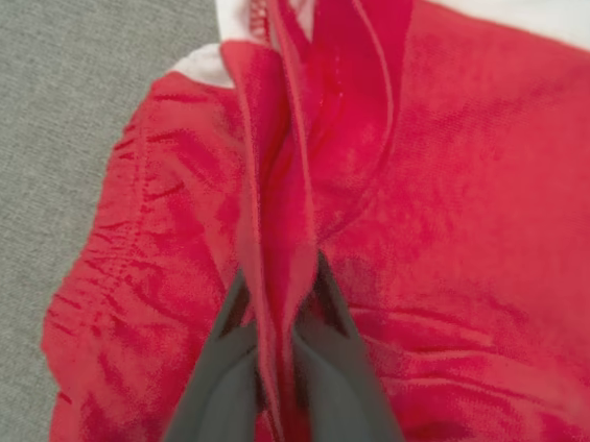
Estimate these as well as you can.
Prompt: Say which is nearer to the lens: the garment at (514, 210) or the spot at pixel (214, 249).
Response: The spot at pixel (214, 249)

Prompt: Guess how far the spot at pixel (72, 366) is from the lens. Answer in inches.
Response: ~4 in

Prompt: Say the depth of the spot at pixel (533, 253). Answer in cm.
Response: ~15 cm

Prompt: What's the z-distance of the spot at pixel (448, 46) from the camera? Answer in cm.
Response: ~17 cm

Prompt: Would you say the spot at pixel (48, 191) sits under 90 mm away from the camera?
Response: No

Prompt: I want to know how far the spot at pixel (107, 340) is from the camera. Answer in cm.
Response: ~11 cm

